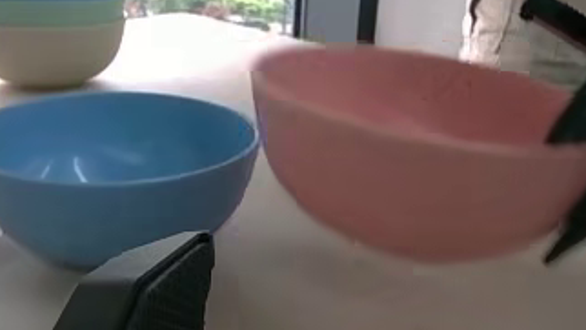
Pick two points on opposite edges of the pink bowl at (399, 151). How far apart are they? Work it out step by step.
Real size ≈ 11.6 cm
Opposite edges: (259, 121), (582, 192)
Apparent size = √((582 − 259)² + (192 − 121)²) = 331 px
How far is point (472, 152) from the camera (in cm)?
21.7
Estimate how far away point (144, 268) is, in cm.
8.2
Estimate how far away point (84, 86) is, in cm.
59.9
